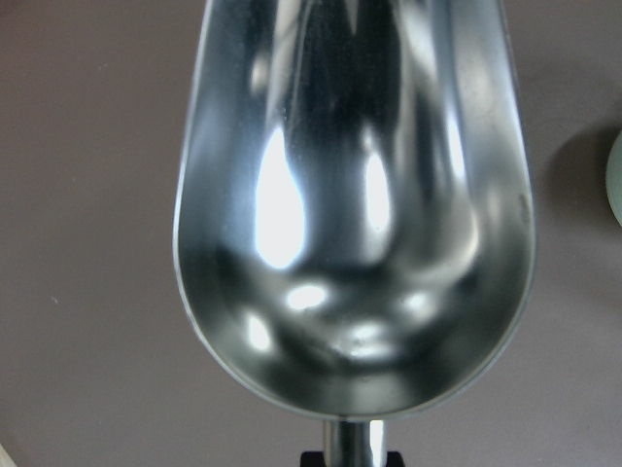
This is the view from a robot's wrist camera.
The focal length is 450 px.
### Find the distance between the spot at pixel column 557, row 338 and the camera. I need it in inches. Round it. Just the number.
14

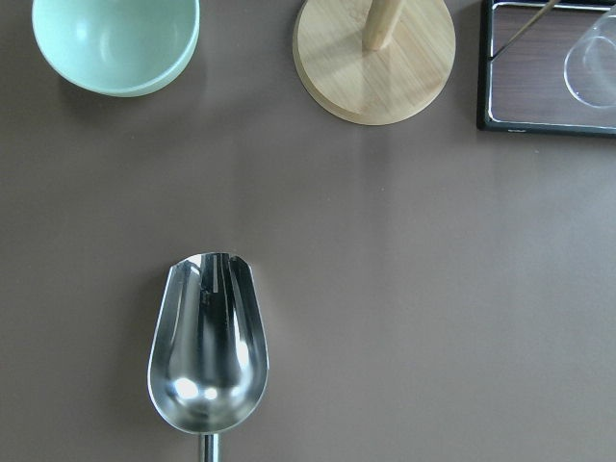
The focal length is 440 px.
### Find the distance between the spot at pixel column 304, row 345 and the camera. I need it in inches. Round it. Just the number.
16

